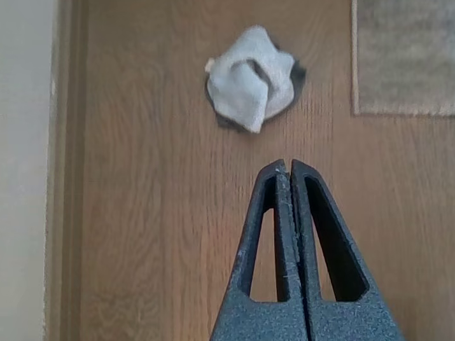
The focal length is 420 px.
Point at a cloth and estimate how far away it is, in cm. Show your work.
Position in the image: (250, 87)
Opposite edges: (226, 52), (279, 113)
Size in the image = √((279 - 226)² + (113 - 52)²) = 81 px
Real size ≈ 11.1 cm
Distance from the camera = focal length × real size / size in the image = 420 × 11.1 / 81 = 57.6 cm
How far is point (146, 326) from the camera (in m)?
0.61
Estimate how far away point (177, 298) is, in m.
0.61
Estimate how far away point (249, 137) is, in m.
0.62
